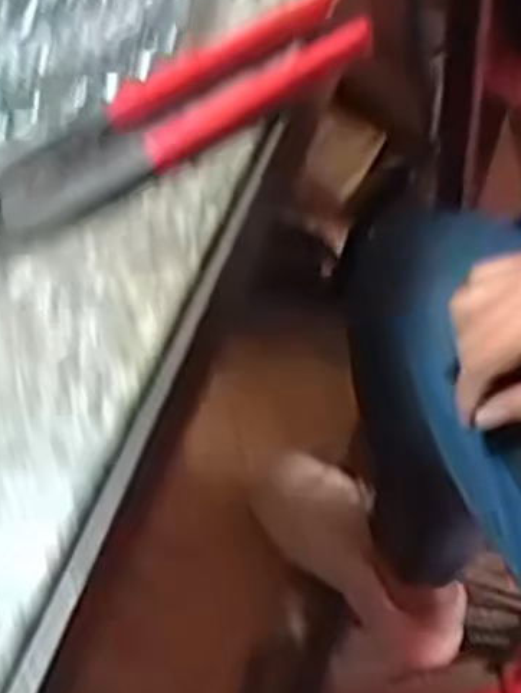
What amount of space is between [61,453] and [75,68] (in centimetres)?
16.9

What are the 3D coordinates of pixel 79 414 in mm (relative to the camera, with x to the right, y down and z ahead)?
(-60, 23, 334)

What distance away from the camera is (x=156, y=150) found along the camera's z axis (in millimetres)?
385

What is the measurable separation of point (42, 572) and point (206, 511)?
80.6 cm

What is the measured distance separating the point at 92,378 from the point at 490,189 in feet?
3.536

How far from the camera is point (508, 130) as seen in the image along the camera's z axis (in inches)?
49.67

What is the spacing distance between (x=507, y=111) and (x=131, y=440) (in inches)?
40.39

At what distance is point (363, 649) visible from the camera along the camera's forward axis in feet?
3.739

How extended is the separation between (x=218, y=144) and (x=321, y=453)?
0.755 meters

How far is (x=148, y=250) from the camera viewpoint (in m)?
0.366

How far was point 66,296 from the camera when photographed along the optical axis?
361 mm

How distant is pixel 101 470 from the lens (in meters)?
0.317

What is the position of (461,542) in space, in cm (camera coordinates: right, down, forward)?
(16.8, 16.4, 80.4)

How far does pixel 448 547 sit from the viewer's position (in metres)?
0.809

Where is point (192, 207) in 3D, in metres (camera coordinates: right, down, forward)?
(-0.025, -0.051, 0.381)

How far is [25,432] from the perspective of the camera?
333mm

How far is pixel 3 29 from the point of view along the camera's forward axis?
0.419 m

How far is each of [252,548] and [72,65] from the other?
0.773 metres
